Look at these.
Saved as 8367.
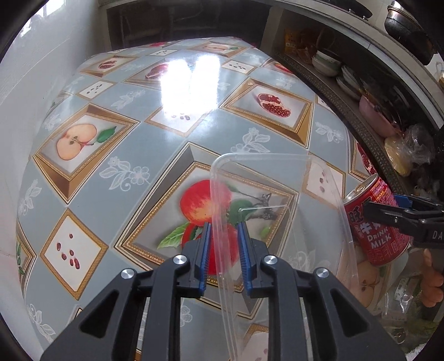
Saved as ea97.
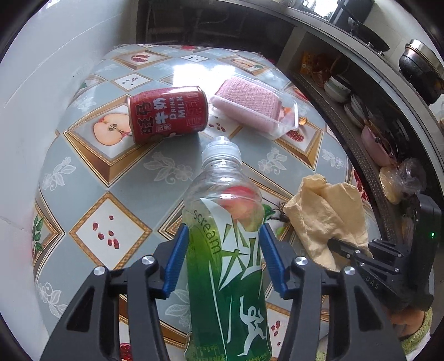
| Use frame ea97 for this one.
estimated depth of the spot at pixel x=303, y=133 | 11.7 inches. |
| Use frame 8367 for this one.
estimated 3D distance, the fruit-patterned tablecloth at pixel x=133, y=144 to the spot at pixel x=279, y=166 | 6.7 inches. |
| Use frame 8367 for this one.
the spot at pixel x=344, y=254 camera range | 5.7 inches. |
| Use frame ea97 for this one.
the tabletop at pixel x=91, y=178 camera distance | 6.2 inches. |
